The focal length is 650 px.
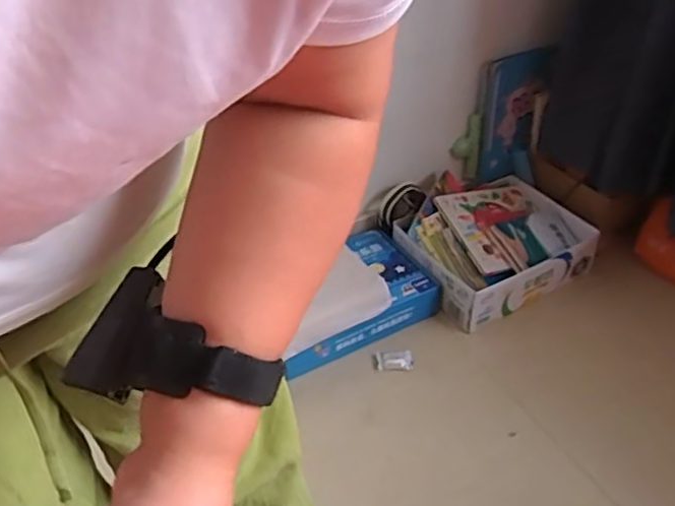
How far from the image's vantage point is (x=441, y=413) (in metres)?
1.11

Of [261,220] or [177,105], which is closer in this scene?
[177,105]

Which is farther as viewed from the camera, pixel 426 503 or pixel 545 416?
pixel 545 416

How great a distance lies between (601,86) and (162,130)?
1.22m

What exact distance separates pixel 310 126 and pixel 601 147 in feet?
3.82

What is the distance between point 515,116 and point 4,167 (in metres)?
1.42

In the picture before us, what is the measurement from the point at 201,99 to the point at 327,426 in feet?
3.05

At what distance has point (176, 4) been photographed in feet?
0.59

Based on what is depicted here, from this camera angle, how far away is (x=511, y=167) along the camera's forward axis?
1549 mm

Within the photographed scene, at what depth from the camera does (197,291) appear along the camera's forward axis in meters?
0.32

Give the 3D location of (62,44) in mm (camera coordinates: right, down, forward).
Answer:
(-72, -55, 175)

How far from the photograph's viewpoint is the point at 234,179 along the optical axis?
30.6 centimetres

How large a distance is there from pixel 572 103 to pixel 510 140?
8.30 inches

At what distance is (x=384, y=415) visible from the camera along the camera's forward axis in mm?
1102

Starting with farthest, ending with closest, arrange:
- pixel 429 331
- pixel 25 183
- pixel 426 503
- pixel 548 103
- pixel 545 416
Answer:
pixel 548 103 → pixel 429 331 → pixel 545 416 → pixel 426 503 → pixel 25 183

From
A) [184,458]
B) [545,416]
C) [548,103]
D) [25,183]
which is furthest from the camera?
[548,103]

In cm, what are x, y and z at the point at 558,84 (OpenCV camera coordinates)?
(47.1, -35.9, 135.6)

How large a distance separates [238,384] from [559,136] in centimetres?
127.1

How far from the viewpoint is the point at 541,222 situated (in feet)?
4.54

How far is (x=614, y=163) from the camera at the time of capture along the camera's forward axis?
1294 millimetres

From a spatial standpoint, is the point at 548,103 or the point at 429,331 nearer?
the point at 429,331

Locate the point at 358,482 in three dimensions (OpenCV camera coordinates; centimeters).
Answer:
(3.3, 36.0, 102.0)

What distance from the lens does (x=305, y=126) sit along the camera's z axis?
1.015ft
